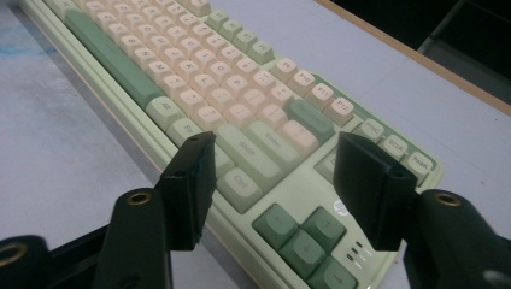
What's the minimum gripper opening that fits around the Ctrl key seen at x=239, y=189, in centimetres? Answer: 2.2 centimetres
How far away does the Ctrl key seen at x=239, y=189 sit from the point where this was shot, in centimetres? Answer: Estimated at 14.2 centimetres.
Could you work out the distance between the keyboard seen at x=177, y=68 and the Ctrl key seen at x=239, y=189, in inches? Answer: Approximately 4.3 inches.
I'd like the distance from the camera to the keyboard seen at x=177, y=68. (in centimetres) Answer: Close to 19.6 centimetres.
